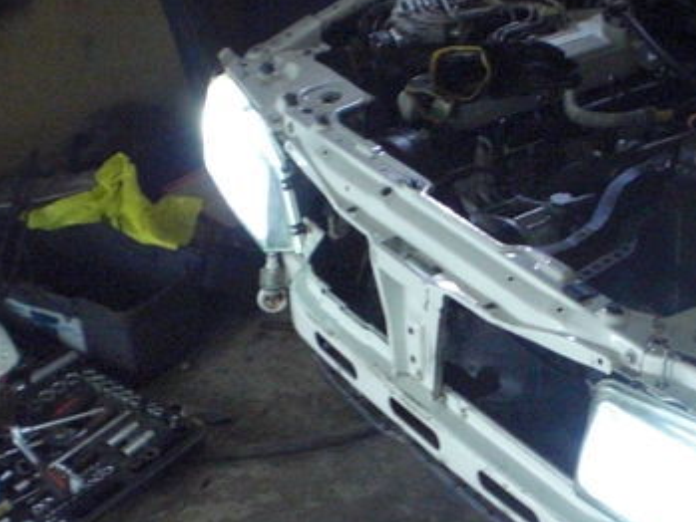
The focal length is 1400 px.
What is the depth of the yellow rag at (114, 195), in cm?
289.1
